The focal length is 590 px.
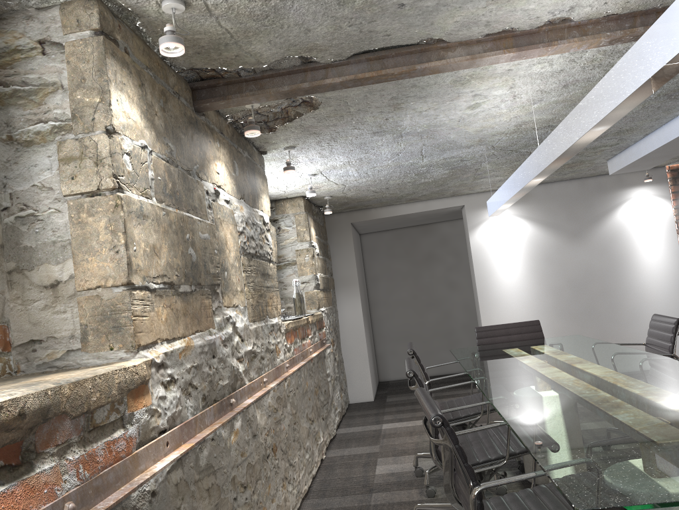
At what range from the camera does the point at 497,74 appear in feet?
9.32

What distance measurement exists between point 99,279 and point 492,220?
5428mm

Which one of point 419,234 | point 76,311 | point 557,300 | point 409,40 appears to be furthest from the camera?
point 419,234

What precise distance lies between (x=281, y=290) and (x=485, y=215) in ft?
8.44

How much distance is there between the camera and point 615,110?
5.81 ft

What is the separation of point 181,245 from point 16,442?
3.44 feet

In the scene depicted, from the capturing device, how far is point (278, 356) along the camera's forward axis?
11.0ft

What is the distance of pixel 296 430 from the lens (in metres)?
3.61

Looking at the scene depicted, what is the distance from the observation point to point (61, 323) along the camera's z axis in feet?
5.54

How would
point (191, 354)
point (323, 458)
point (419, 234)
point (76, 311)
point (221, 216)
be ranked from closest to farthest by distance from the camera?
point (76, 311)
point (191, 354)
point (221, 216)
point (323, 458)
point (419, 234)

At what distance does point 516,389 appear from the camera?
8.00 ft

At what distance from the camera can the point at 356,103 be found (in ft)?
9.90

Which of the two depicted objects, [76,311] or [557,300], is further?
[557,300]

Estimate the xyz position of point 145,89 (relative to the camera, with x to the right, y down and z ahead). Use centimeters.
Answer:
(-65, -56, 198)

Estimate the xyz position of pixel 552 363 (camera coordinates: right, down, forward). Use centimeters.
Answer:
(109, 55, 301)

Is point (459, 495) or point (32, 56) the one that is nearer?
point (32, 56)

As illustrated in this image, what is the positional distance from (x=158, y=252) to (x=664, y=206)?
239 inches

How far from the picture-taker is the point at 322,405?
471cm

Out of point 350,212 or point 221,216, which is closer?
point 221,216

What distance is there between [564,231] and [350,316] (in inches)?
99.9

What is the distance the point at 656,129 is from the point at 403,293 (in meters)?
4.05

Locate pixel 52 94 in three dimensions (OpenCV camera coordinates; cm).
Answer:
(-85, -47, 173)

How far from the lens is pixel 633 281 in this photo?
20.8 feet
